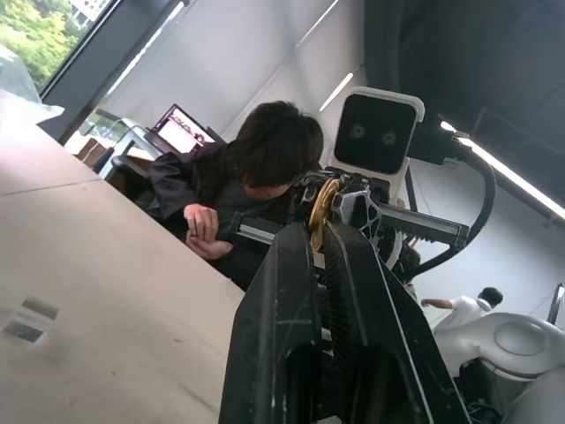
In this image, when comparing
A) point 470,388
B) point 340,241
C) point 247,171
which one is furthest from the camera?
point 247,171

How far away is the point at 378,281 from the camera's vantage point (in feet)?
0.223

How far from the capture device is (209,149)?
1043 mm

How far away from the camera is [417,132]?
17.9 centimetres

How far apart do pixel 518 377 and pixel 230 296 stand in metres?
0.539

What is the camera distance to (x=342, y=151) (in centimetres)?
20.5

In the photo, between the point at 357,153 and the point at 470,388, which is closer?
the point at 357,153

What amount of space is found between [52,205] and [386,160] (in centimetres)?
47.7

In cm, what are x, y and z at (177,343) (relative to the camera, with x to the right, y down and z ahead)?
(-12.8, 16.2, 43.0)

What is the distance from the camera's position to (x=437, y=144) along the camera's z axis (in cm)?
17.9

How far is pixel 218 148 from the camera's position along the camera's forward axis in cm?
103.6

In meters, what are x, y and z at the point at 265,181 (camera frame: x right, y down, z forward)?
(-0.044, -0.077, 0.919)

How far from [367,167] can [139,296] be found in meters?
0.371

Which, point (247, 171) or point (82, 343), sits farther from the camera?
point (247, 171)

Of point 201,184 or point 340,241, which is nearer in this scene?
point 340,241

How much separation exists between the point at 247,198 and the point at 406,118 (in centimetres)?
82.3

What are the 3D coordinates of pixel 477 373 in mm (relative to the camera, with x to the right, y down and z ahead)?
(163, 136, 290)

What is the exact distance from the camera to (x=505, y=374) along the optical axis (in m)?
0.272

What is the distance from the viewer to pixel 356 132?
0.197 metres

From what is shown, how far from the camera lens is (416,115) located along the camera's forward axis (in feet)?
0.583

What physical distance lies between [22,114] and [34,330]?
33.2cm

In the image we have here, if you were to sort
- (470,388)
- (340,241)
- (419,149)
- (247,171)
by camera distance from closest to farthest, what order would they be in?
(340,241) → (419,149) → (470,388) → (247,171)

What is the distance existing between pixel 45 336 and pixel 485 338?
0.372m
